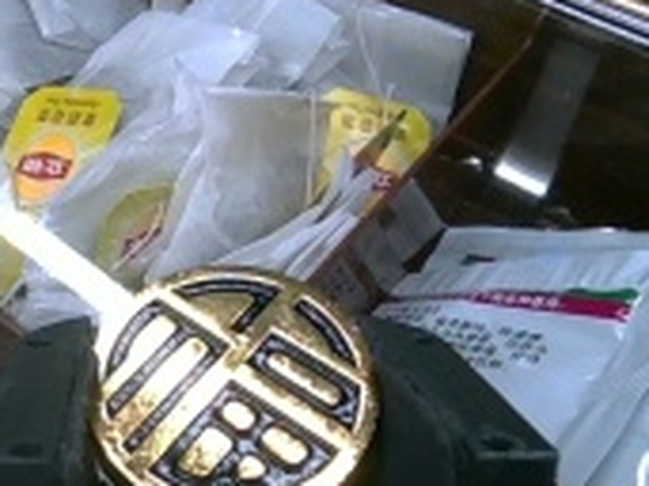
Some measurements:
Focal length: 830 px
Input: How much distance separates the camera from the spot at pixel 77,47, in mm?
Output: about 195 mm
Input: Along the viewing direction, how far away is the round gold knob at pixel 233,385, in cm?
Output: about 8.7 cm
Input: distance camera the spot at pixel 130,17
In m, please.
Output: about 0.211 m
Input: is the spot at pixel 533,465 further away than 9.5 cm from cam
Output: no
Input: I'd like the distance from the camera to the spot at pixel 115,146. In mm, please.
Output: about 155 mm
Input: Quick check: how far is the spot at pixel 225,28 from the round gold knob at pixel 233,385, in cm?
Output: about 11.5 cm
